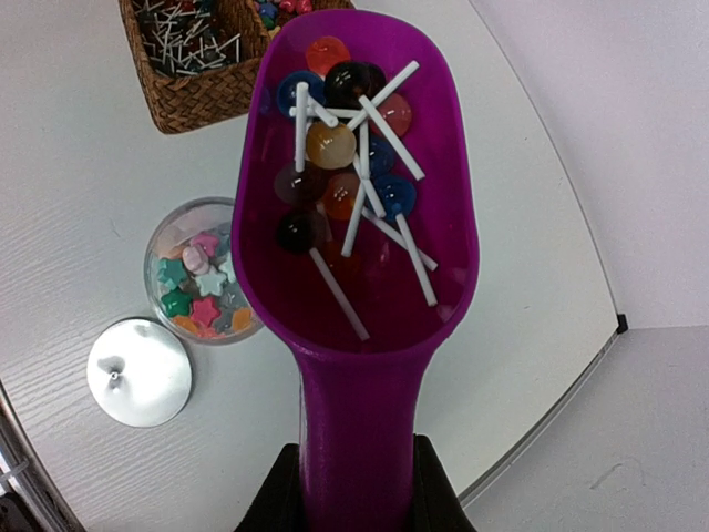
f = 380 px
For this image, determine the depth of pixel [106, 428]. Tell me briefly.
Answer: Depth: 241mm.
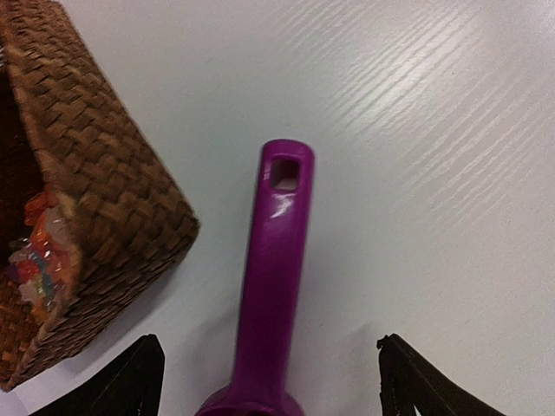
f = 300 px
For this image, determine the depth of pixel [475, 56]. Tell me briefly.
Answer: Depth: 107mm.
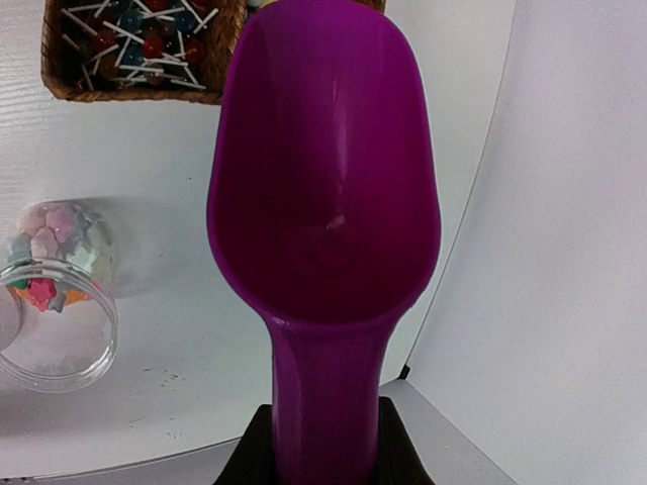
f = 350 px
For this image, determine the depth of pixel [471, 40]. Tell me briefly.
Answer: Depth: 344mm.
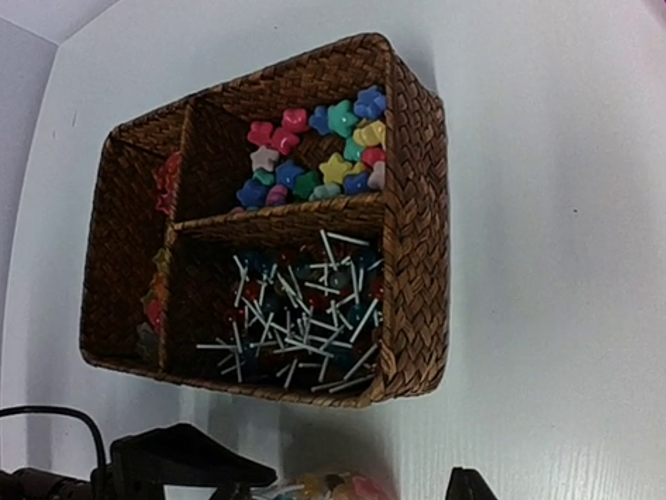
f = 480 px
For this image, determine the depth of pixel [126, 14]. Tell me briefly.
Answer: Depth: 574mm.
